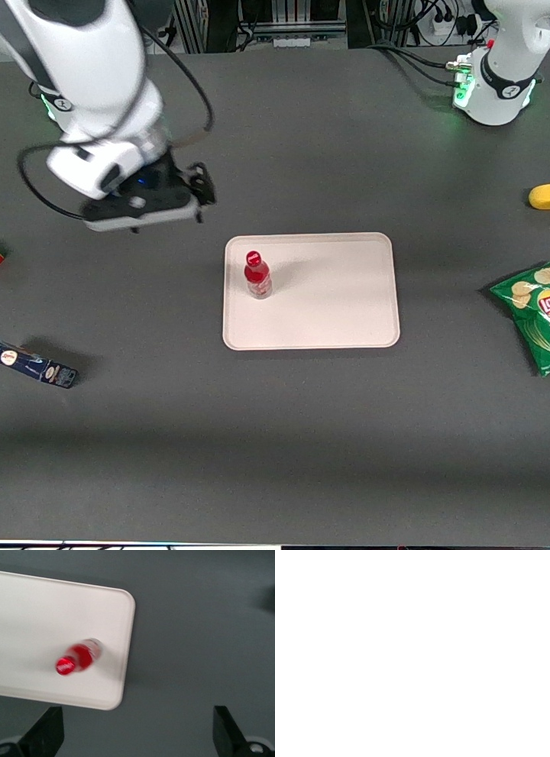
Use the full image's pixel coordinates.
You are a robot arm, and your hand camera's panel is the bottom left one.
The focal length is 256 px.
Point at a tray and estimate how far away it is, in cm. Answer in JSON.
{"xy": [3, 609], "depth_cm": 55.4}
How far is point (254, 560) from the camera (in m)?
0.572
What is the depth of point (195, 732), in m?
0.583
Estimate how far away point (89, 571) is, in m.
0.560
